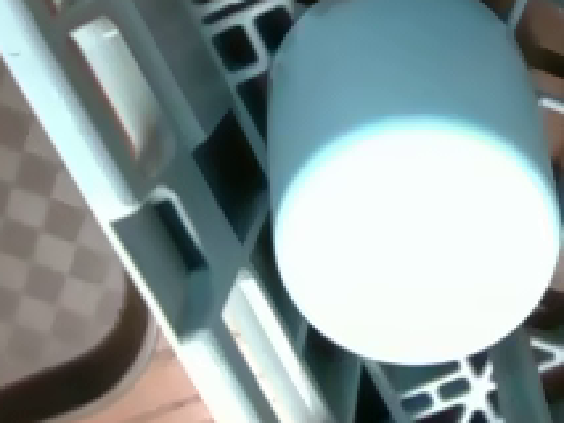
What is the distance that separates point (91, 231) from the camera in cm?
29.2

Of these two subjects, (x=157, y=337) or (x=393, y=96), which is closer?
(x=393, y=96)

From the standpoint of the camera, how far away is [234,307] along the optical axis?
21.7 cm

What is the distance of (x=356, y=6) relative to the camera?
0.210 metres

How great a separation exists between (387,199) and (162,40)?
0.087 m

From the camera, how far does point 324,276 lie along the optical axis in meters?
0.173

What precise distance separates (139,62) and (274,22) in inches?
2.25

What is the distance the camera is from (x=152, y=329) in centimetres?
28.6

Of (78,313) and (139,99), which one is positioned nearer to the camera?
(139,99)

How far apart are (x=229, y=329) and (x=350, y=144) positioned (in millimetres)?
59

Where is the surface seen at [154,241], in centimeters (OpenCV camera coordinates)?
(-2.8, 0.6, 20.0)

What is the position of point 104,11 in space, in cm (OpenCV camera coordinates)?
(-4.0, -4.6, 20.0)

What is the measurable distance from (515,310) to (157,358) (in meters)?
0.168

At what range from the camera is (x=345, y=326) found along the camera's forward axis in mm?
177

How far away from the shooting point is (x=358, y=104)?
0.563 feet

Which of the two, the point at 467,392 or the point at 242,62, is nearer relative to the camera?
the point at 242,62

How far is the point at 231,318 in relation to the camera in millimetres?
214
